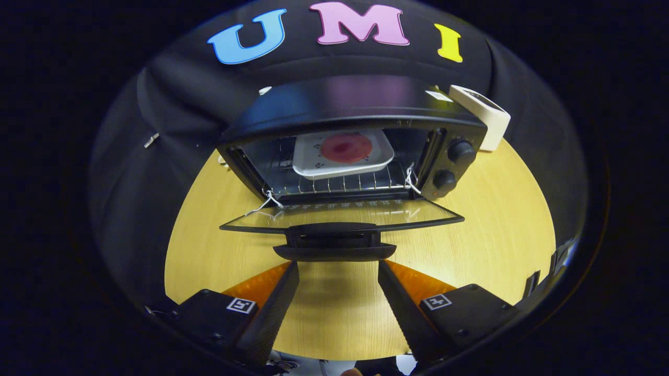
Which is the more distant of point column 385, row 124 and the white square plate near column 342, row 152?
white square plate near column 342, row 152

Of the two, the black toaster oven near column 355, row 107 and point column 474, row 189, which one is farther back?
point column 474, row 189

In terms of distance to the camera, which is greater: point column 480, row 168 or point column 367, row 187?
point column 480, row 168

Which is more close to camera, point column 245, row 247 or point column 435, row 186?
point column 435, row 186

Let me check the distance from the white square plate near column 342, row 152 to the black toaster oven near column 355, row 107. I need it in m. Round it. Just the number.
0.12

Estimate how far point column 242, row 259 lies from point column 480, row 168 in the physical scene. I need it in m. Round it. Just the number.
0.56

